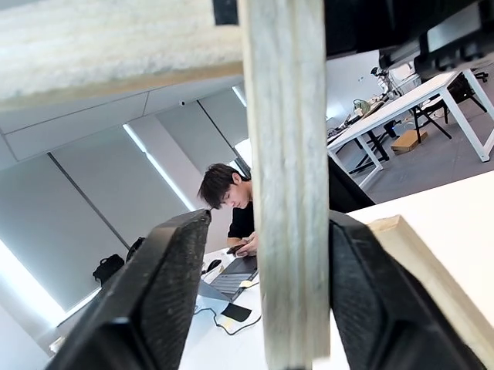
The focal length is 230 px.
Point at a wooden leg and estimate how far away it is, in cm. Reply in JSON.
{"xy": [283, 30], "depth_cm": 5.9}
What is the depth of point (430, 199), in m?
0.57
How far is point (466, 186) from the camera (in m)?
0.52
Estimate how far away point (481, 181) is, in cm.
50.0
